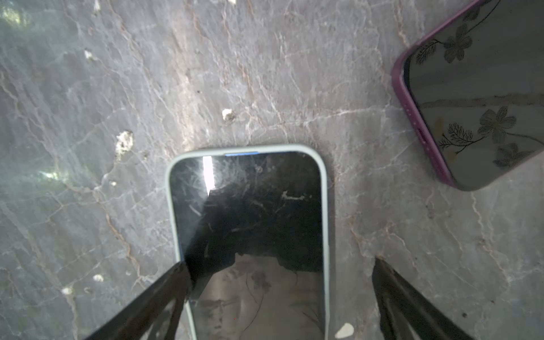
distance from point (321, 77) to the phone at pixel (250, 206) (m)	0.065
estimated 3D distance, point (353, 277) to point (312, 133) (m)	0.080
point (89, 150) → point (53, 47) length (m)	0.045
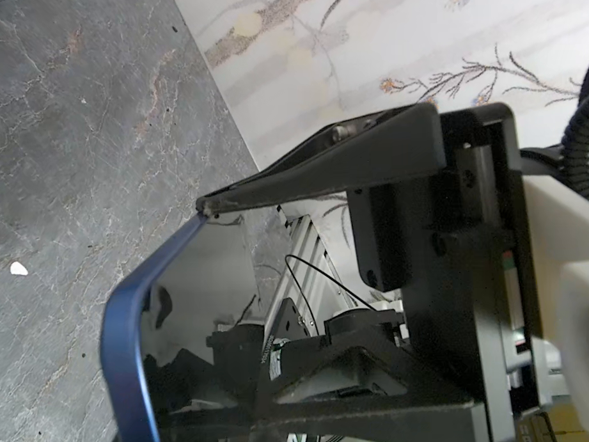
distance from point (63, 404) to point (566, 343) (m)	0.271
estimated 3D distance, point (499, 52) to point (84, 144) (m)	0.552
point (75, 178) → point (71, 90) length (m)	0.080
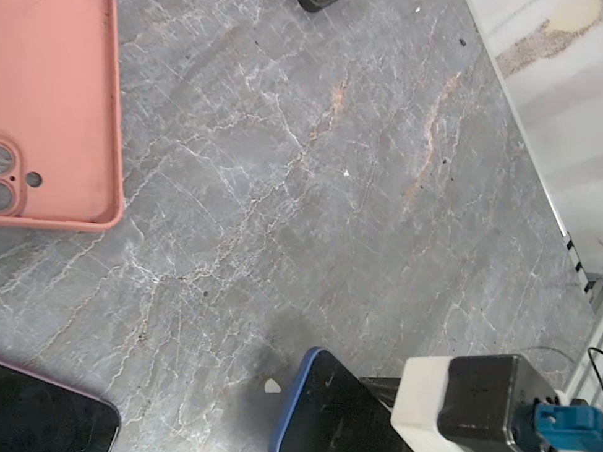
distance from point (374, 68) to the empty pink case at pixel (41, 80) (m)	0.271
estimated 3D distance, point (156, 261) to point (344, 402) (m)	0.138
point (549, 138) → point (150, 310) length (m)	0.574
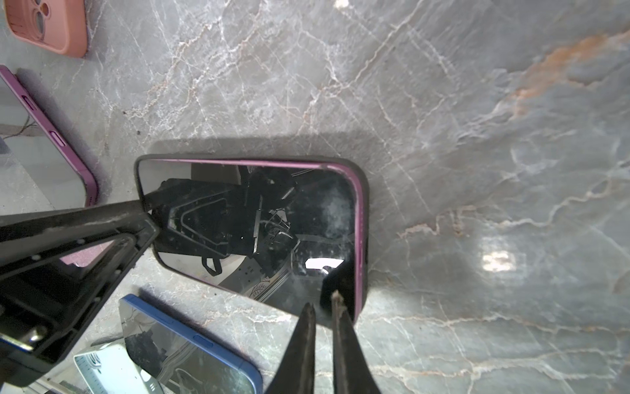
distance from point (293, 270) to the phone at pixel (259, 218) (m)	0.029
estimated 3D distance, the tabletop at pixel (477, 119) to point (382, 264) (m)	0.066
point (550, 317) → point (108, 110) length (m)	0.269
